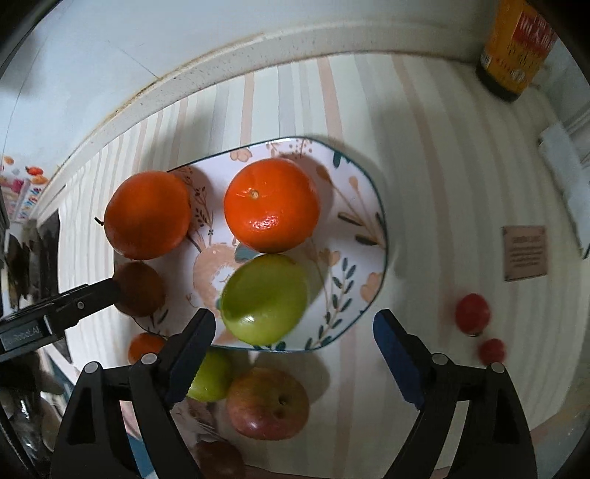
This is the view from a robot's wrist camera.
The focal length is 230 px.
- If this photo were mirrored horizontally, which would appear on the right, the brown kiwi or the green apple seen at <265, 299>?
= the brown kiwi
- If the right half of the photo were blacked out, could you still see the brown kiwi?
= yes
